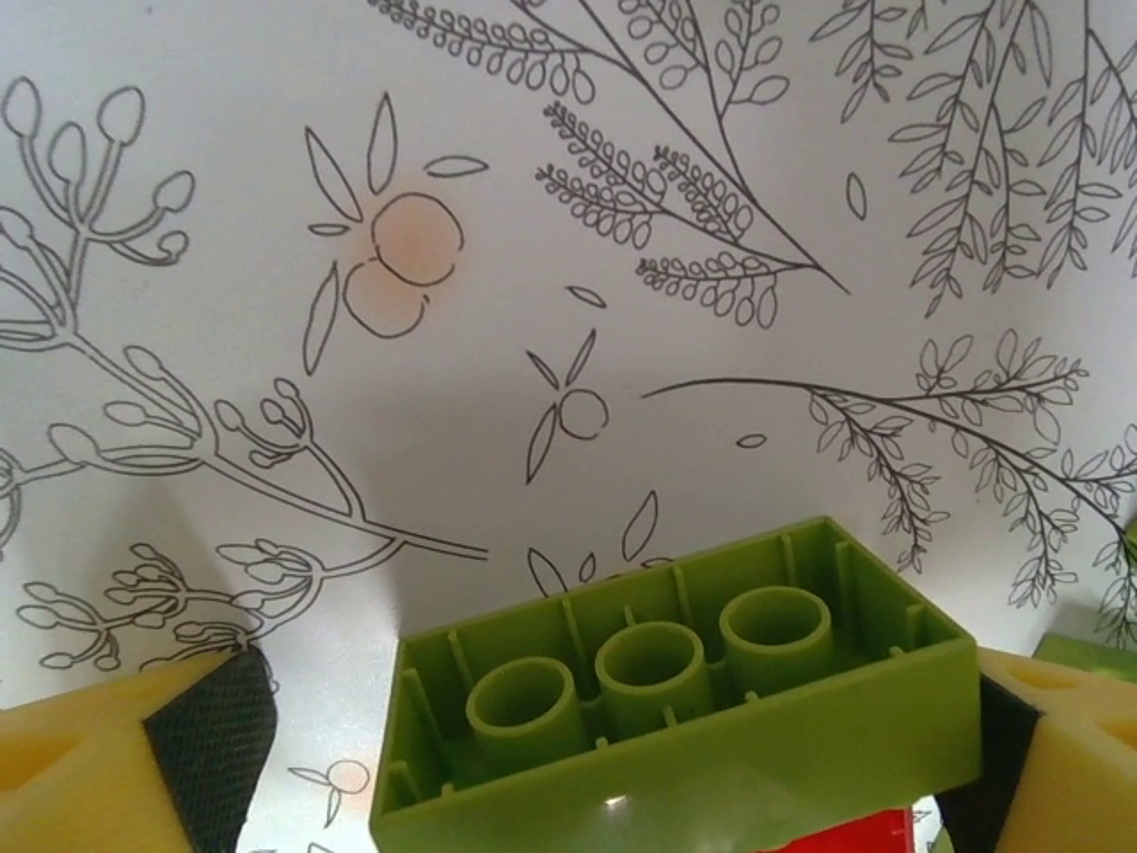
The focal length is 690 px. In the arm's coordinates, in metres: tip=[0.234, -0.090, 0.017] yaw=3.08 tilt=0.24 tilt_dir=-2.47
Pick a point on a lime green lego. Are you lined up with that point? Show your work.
Lime green lego: pixel (526, 738)
Spot straight below the gripper: (587, 680)
Gap right in the image ≈ -0.009 m
Gap up in the image ≈ 0.005 m (as if seen from straight overhead; perspective puts the point's pixel below the landing spot)
Image right, in the arm's axes = (cos(yaw), sin(yaw)) = (cos(3.08), sin(3.08)) = (-0.998, 0.062)
Image up, in the arm's axes = (-sin(yaw), cos(yaw)) = (-0.062, -0.998)
Move = gap right × image right + gap up × image up = -0.009 × (-0.998, 0.062) + 0.005 × (-0.062, -0.998) = (0.009, -0.006) m
New position = tip + move = (0.234, -0.090) + (0.009, -0.006) = (0.243, -0.096) m
Length of the move = √(0.009² + (-0.006)²) = 0.011 m
Lined up (within 0.02 m)? 0.011 < 0.02, so yes
